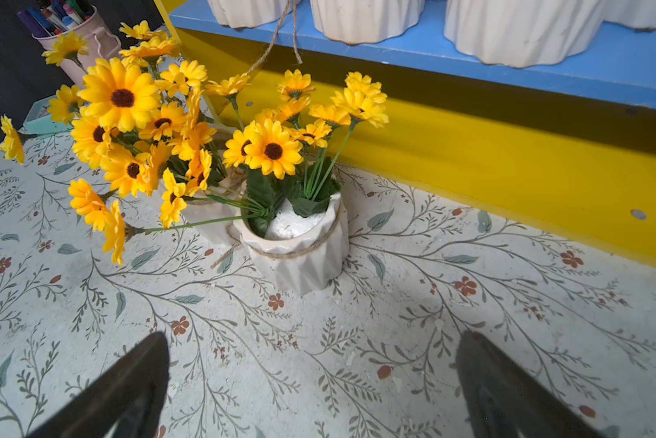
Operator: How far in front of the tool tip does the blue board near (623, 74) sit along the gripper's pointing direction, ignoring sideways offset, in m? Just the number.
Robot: 0.115
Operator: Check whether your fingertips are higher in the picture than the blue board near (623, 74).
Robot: no
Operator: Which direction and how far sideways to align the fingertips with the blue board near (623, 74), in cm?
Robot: 17.2 right
